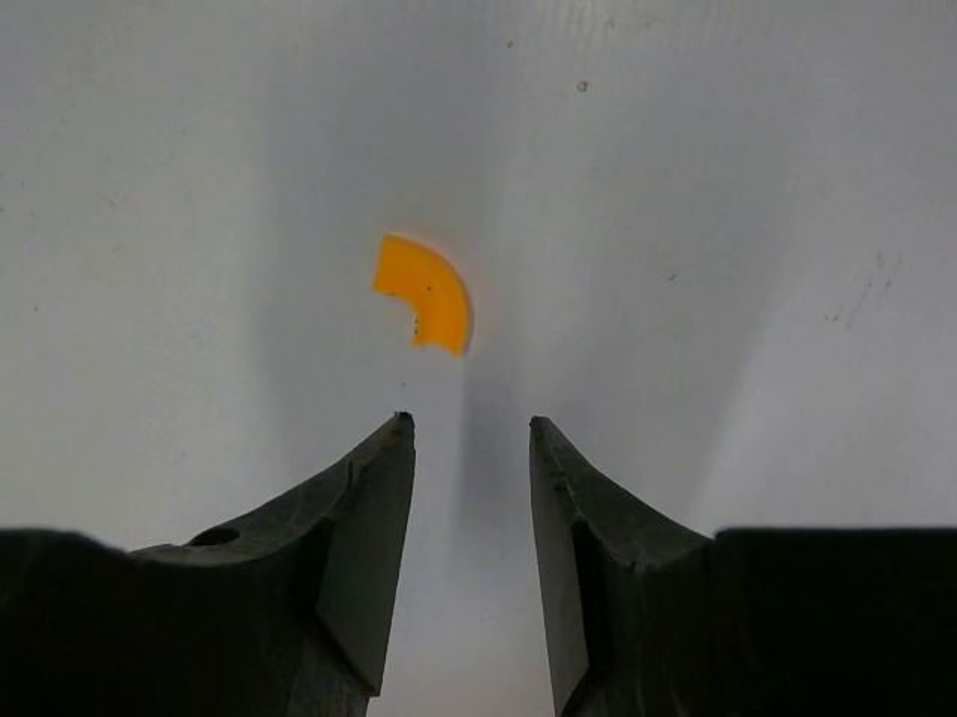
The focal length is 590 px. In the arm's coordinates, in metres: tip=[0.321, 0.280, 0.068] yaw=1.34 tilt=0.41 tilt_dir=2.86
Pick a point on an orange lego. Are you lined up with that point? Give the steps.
Orange lego: pixel (425, 293)
Spot straight below the gripper: (473, 340)
Error right in the image ≈ -0.015 m
Error up in the image ≈ 0.018 m
Image right, in the arm's axes = (cos(yaw), sin(yaw)) = (cos(1.34), sin(1.34)) = (0.229, 0.973)
Image up, in the arm's axes = (-sin(yaw), cos(yaw)) = (-0.973, 0.229)
Move = error right × image right + error up × image up = -0.015 × (0.229, 0.973) + 0.018 × (-0.973, 0.229) = (-0.021, -0.010) m
New position = tip + move = (0.321, 0.280) + (-0.021, -0.010) = (0.300, 0.270) m
Distance to move = √((-0.021)² + (-0.010)²) = 0.023 m
Lined up (within 0.02 m)? 0.023 ≥ 0.02, so no
